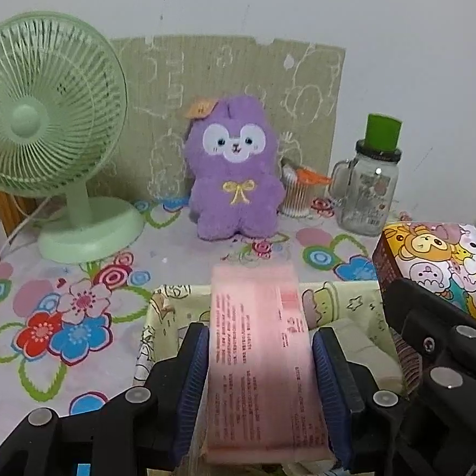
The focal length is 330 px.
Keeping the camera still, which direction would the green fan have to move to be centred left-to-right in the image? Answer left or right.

Right.

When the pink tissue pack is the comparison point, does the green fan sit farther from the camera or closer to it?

Farther.

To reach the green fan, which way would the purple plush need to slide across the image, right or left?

Left.

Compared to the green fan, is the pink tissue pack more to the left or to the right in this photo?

Right.

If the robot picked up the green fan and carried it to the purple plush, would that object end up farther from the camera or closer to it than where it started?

Farther.

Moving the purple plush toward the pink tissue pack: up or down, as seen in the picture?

Down.

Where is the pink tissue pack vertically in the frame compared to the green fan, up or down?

Down.

